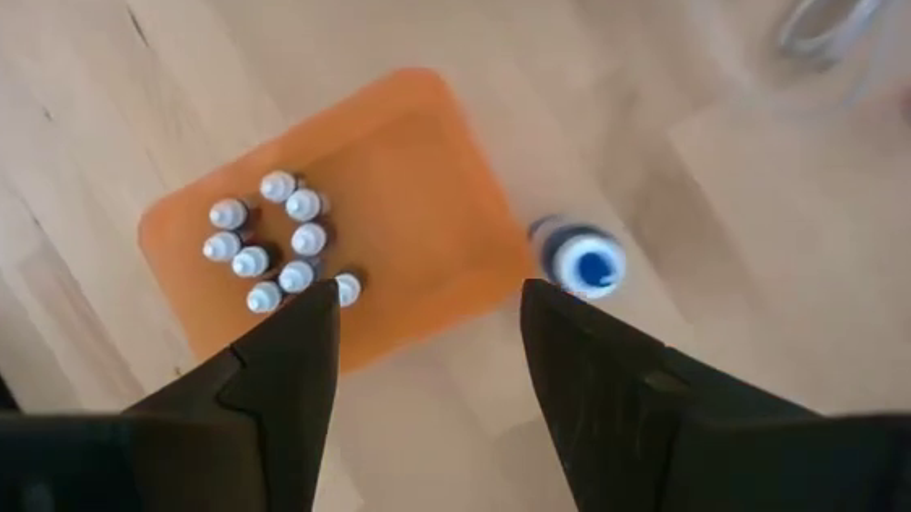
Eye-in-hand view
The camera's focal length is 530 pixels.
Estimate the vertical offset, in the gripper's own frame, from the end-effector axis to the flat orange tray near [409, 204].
5.1 cm down

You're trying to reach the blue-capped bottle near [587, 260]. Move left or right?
right

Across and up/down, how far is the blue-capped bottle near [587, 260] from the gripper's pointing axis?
7.4 cm to the right, 4.0 cm down

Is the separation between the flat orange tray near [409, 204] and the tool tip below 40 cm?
yep

